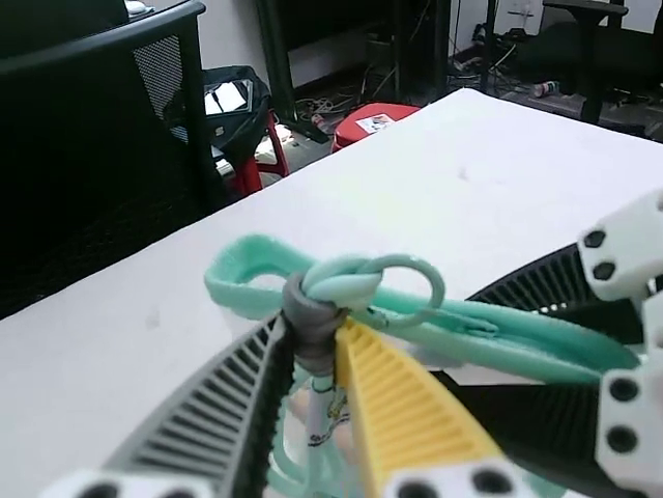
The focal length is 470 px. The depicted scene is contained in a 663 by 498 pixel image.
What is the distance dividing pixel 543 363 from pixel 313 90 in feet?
8.410

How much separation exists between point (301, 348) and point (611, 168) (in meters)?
0.554

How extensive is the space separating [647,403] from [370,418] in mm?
59

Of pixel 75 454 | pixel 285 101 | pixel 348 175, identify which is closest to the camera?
pixel 75 454

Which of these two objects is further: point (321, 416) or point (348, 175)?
point (348, 175)

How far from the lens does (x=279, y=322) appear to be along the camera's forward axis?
0.115 m

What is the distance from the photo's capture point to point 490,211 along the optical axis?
51.1cm

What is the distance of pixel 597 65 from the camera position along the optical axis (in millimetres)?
1465

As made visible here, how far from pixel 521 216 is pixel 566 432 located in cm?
42.2

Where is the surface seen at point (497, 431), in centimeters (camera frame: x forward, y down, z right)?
(12.1, 4.7, 4.3)

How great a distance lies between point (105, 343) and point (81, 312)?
0.058 metres

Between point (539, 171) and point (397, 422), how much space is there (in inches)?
21.55

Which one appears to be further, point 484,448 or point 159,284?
point 159,284

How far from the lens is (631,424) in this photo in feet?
0.315

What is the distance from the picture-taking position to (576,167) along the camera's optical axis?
0.557 meters

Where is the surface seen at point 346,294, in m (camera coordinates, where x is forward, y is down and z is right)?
(0.112, 0.011, 0.003)

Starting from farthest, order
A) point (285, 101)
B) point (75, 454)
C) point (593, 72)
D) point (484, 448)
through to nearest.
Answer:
point (285, 101) → point (593, 72) → point (75, 454) → point (484, 448)

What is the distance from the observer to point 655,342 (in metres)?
0.099

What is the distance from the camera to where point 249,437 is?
84 mm

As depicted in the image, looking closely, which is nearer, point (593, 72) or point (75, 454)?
point (75, 454)

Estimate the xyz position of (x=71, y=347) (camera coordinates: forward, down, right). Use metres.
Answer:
(0.426, 0.088, -0.235)

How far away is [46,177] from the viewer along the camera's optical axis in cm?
58.6

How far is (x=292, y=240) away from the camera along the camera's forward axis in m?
0.511
